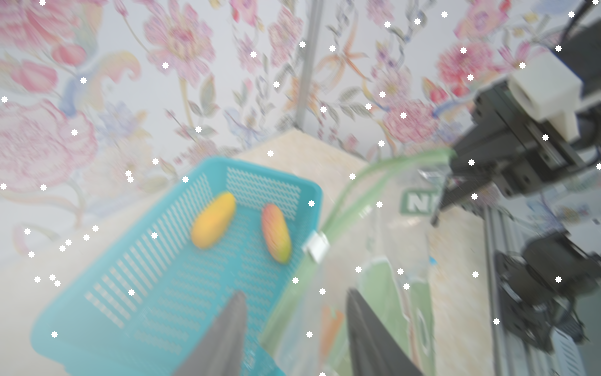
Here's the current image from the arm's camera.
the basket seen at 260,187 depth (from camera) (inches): 18
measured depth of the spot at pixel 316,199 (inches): 16
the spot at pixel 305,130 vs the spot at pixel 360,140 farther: spot at pixel 305,130
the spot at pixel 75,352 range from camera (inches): 8
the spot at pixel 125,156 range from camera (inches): 17
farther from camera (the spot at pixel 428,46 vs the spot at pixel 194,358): spot at pixel 428,46
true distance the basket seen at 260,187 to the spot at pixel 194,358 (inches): 16
